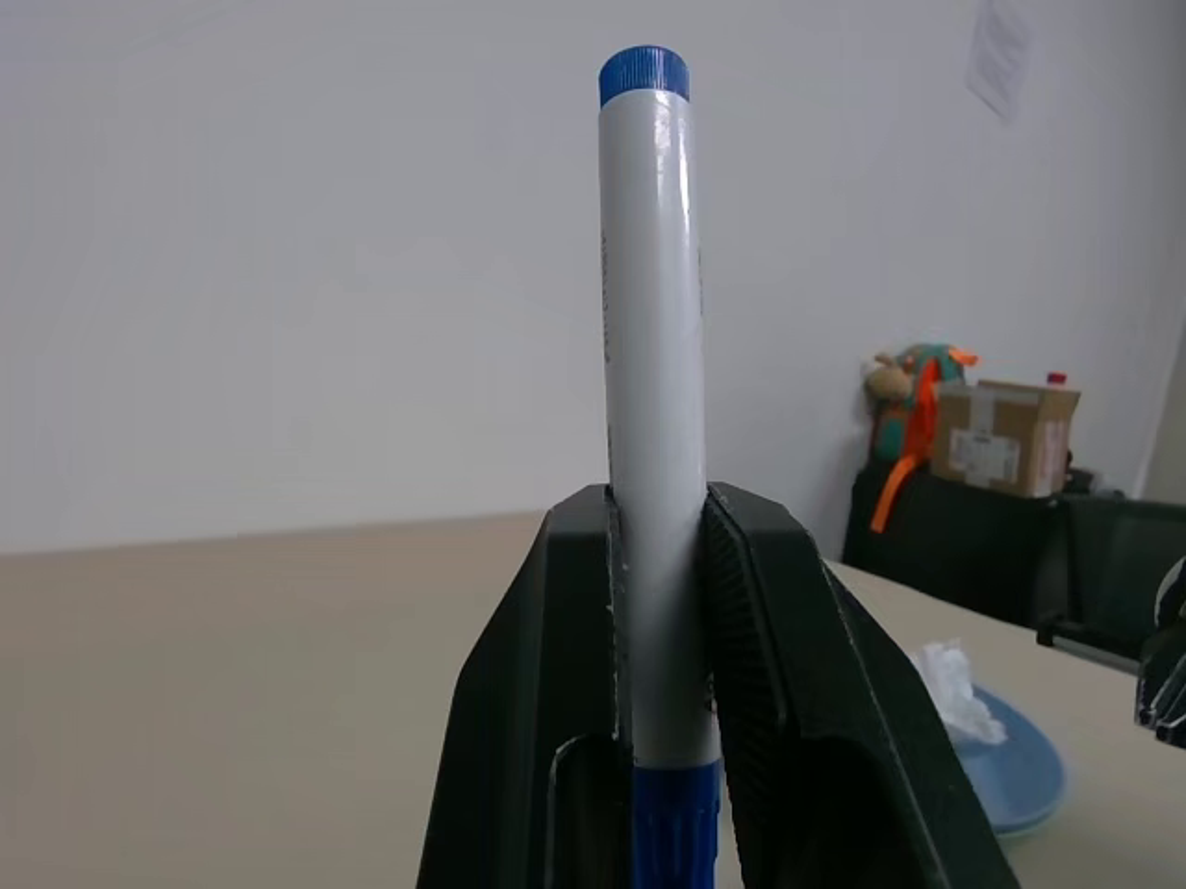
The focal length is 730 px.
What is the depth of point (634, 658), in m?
0.088
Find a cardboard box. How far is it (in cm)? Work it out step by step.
Pixel: (1003, 436)
Endpoints: (1000, 490), (1009, 384)
Size in the image = √((1009 − 1000)² + (490 − 384)²) = 106 px
Physical size ≈ 14.5 cm
Distance = focal length × physical size / size in the image = 730 × 14.5 / 106 = 99.9 cm
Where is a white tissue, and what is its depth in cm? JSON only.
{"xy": [970, 712], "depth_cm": 41.7}
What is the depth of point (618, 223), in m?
0.093
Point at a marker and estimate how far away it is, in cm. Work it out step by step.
Pixel: (649, 156)
Endpoints: (611, 470), (705, 466)
Size in the image = √((705 − 611)² + (470 − 466)²) = 94 px
Physical size ≈ 1.2 cm
Distance = focal length × physical size / size in the image = 730 × 1.2 / 94 = 9.3 cm
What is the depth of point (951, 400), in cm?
104.3
